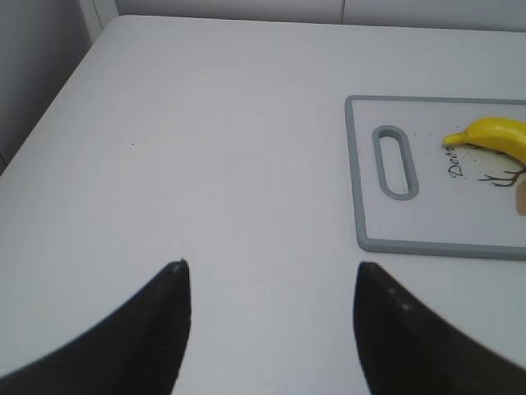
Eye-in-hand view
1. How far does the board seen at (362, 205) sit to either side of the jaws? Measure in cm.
Right: 9.4 cm.
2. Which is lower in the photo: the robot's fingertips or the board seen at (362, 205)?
The robot's fingertips.
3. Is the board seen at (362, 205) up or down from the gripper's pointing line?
Down.
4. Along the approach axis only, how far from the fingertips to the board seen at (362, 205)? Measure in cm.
27.5 cm.
